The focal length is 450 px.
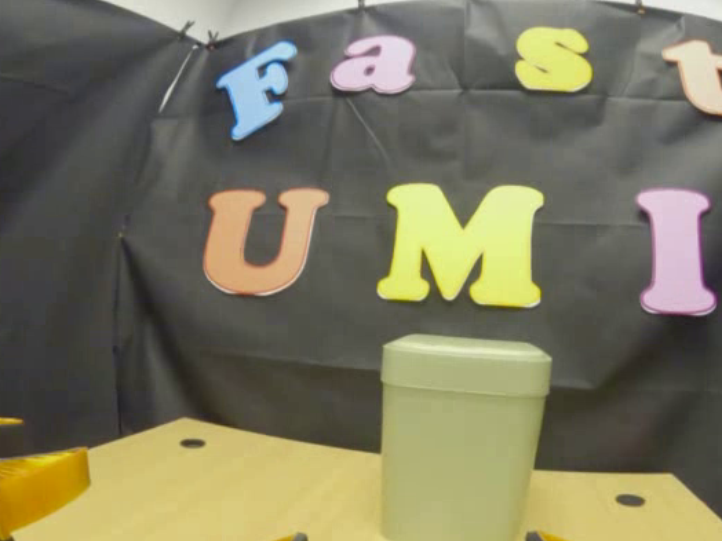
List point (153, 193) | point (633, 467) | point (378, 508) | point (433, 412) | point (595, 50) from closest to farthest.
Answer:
point (433, 412)
point (378, 508)
point (633, 467)
point (595, 50)
point (153, 193)

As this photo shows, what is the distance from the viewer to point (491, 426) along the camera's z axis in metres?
0.46

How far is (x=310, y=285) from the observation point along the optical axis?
3.329 ft

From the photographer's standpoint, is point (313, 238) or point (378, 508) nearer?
point (378, 508)

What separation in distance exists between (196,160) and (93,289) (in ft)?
1.59

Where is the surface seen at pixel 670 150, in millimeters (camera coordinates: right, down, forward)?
(675, -354, 793)

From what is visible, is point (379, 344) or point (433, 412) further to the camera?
point (379, 344)

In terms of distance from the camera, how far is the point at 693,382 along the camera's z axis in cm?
67.9

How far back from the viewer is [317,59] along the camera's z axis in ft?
3.81

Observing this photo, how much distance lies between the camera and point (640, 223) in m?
0.79

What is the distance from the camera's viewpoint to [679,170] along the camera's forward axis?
2.520 ft

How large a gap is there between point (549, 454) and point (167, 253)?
108.2cm

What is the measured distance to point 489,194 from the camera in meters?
0.96

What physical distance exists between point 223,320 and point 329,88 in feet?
2.45

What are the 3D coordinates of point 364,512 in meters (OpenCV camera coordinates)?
(-0.006, 0.410, 0.571)

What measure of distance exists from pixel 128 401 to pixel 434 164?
1068 mm

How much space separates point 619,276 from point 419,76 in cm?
76.5

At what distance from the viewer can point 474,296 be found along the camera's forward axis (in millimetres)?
916

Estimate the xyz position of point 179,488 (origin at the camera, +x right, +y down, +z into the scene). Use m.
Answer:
(-0.323, 0.391, 0.612)

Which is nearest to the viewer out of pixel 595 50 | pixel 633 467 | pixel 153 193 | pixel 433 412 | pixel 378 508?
pixel 433 412

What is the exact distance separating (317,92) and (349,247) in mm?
528

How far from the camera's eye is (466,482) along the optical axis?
1.502 ft

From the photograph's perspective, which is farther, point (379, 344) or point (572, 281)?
point (379, 344)
